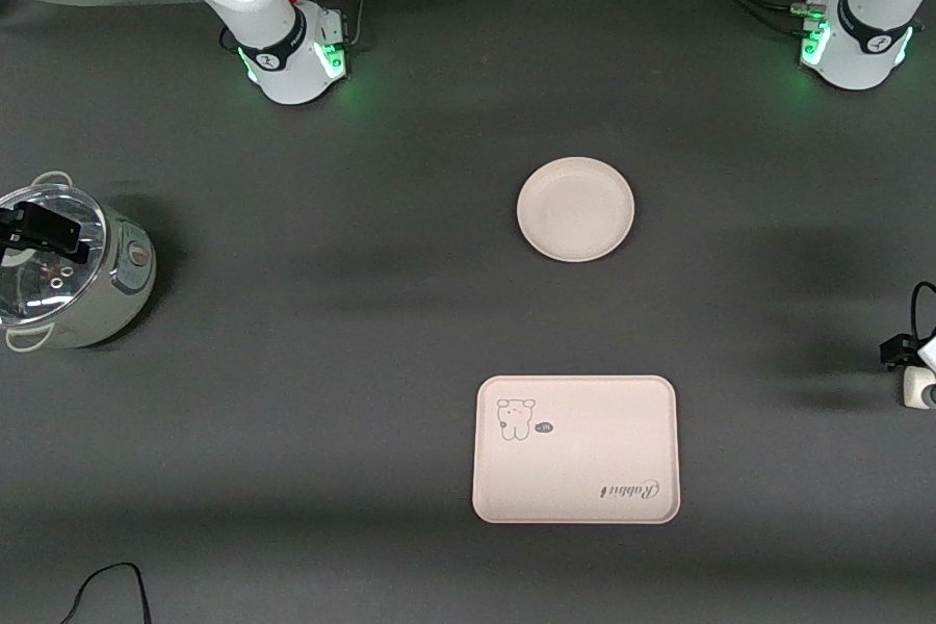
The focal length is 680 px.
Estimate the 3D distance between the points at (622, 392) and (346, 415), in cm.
43.1
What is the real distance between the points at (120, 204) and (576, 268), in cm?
82.8
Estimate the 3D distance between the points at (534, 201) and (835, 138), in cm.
54.1
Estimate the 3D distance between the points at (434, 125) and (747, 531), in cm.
86.1
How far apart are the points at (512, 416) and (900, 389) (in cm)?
59.4
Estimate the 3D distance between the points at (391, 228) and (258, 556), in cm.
55.0
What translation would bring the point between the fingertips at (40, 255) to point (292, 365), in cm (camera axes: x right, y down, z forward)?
11.0, 15.5, 38.7
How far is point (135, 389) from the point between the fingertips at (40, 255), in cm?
45.5
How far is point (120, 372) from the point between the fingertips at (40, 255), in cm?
46.7
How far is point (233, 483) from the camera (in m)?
1.027
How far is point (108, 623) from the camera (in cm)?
96.9
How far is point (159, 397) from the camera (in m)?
1.083
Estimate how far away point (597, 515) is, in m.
0.986
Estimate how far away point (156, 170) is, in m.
1.231
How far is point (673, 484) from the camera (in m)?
0.994
